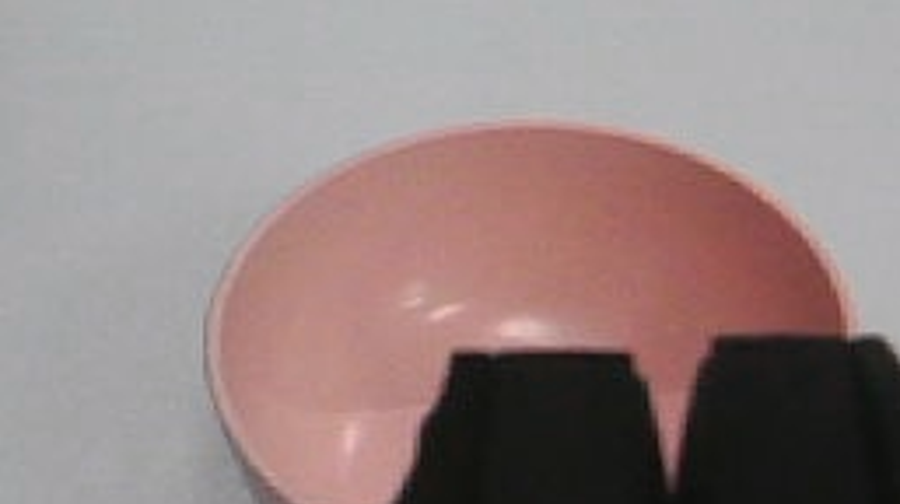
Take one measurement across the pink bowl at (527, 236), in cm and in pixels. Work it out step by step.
Real size ≈ 13.6 cm
Edges: (211, 388), (799, 228)
Apparent size = √((799 − 211)² + (388 − 228)²) = 609 px
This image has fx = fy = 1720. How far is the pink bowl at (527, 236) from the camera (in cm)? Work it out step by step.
Depth = focal length × real size / apparent size = 1720 × 13.6 / 609 = 38.4 cm
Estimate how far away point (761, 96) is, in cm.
53.8
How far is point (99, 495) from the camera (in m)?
0.39
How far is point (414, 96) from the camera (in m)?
0.52
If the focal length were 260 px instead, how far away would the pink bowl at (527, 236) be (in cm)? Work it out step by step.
Depth = focal length × real size / apparent size = 260 × 13.6 / 609 = 5.8 cm
